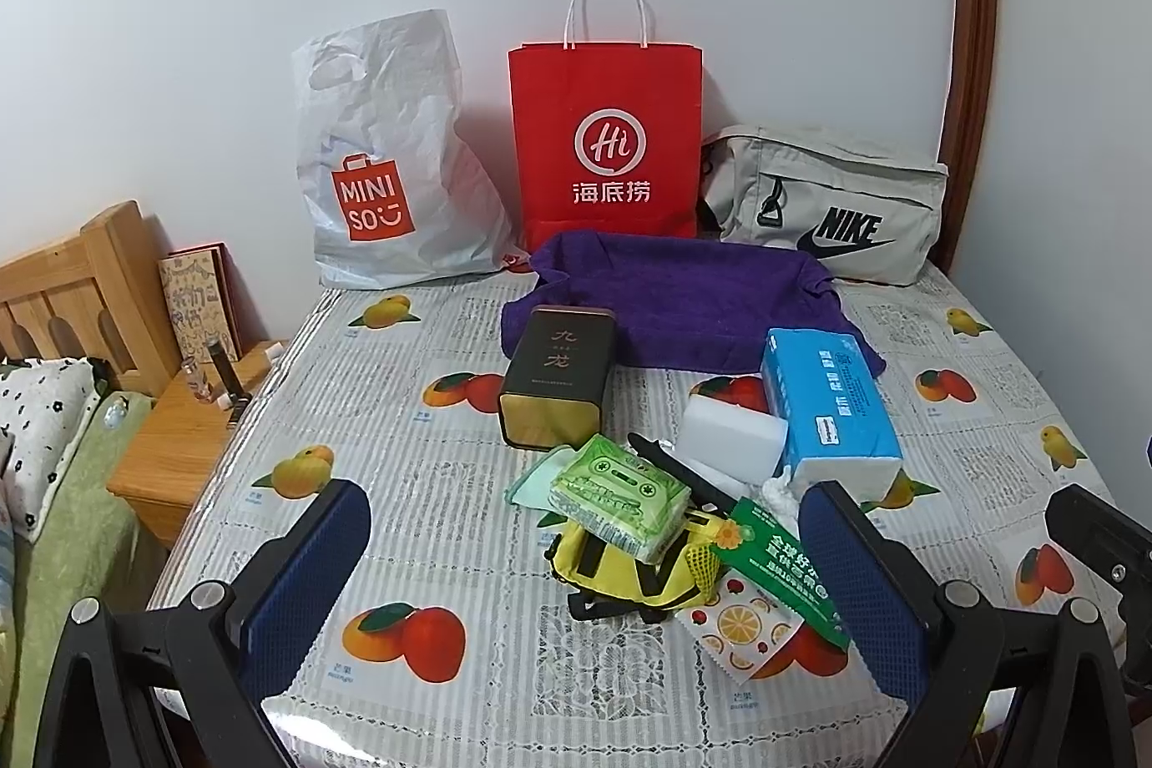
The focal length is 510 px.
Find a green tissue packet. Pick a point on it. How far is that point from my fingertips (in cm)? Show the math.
Where the fingertips would meet: at (584, 471), depth ≈ 13.1 cm
Green tissue packet: at (610, 490), depth ≈ 29.6 cm
Forward = object depth - fingertip depth = 29.6 - 13.1 = 16.5 cm
Right of the fingertips ≈ 1.5 cm
Down from the fingertips ≈ 5.6 cm
Straight-line distance = √(forward² + right² + down²) = √(16.5² + 1.5² + 5.6²) = 17.5 cm
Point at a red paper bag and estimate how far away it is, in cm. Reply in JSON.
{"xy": [605, 118], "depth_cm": 57.3}
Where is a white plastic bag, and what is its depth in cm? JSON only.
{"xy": [401, 200], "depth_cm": 52.8}
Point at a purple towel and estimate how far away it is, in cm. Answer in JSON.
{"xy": [699, 305], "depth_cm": 57.8}
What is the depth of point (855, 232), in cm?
59.6
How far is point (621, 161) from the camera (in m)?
0.605
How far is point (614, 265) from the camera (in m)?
0.647
